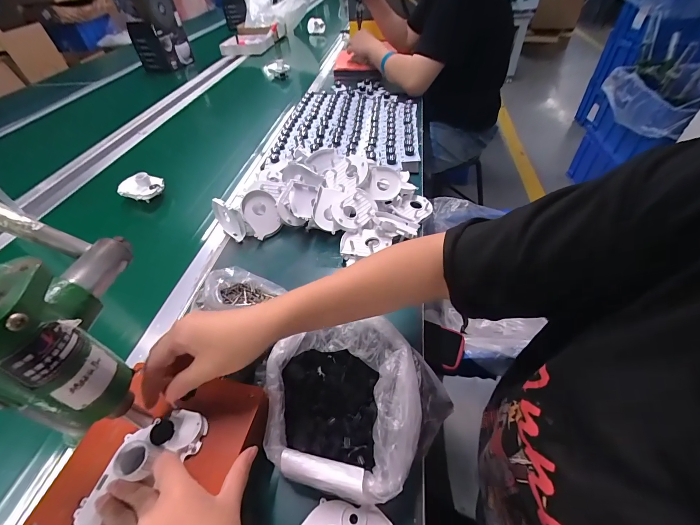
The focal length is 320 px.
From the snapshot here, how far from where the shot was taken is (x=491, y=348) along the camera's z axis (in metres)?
0.572

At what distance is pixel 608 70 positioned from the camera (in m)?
1.554

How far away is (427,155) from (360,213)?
0.704 meters

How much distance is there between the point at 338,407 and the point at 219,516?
0.499 ft

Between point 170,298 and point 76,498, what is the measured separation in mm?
289

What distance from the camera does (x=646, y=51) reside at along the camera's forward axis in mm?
1162

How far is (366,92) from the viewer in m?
0.970

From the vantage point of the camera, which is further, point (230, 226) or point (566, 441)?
point (230, 226)

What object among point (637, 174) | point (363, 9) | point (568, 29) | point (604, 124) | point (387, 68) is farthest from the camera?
point (568, 29)

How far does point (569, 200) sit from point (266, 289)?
342mm

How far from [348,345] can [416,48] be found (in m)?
1.268

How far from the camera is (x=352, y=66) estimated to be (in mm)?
1068

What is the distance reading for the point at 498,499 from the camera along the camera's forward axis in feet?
1.050

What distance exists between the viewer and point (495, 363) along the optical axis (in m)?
0.559

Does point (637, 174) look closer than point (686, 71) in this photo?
Yes

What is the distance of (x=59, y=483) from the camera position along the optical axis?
27.0cm

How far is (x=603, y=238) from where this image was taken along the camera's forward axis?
22.8 cm

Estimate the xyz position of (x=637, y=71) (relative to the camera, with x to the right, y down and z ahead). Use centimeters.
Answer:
(108.5, -72.2, 119.1)

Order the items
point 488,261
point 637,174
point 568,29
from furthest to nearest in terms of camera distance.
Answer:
point 568,29 → point 488,261 → point 637,174

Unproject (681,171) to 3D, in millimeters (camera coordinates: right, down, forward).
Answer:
(208, -57, 198)

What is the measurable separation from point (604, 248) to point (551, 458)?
15.6 cm

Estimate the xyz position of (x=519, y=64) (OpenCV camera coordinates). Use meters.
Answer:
(1.064, -1.250, 1.986)

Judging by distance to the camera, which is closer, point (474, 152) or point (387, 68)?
point (387, 68)
